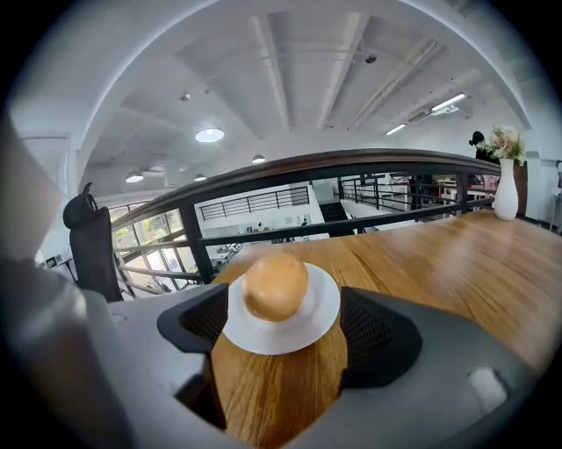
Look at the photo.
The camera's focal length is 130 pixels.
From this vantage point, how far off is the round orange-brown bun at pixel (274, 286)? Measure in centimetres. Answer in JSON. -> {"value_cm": 12.9}
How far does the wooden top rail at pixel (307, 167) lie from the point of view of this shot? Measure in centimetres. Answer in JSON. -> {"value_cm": 37.4}
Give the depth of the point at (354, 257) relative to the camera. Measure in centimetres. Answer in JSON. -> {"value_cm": 22.7}
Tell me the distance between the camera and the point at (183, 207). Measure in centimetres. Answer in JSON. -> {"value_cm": 47.5}
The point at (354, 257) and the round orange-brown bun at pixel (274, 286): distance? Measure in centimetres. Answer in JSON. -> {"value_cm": 17.4}
